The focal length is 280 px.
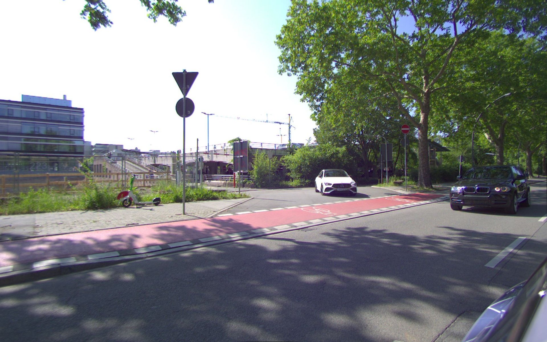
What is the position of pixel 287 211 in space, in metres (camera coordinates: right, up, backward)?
(0.58, -1.42, -9.50)

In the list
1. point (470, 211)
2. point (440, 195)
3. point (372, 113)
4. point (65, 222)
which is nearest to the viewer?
point (65, 222)

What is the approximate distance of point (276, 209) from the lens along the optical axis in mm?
9926

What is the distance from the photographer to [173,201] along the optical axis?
11401mm

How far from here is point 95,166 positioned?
56.1 metres

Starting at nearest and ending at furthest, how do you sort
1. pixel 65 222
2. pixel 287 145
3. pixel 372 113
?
pixel 65 222, pixel 372 113, pixel 287 145

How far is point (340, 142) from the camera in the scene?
3729cm

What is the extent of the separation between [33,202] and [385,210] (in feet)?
39.6

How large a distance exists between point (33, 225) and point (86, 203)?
297 cm

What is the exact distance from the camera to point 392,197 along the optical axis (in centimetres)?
1449

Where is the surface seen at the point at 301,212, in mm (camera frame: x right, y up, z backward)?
(1065, -1439, -9546)

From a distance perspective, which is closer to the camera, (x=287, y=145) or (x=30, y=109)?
(x=287, y=145)

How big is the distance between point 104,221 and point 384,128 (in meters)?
31.0

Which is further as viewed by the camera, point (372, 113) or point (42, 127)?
point (42, 127)

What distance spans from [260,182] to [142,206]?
560 inches

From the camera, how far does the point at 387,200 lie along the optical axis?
1345 cm

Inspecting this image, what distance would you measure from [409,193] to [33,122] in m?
86.1

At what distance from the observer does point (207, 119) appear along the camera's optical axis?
32573mm

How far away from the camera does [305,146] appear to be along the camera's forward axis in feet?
92.5

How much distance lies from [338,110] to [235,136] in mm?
10430

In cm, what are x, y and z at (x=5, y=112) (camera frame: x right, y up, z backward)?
(-6268, 1260, -6709)

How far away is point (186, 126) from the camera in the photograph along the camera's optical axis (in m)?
8.45

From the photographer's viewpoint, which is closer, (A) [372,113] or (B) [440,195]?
(B) [440,195]
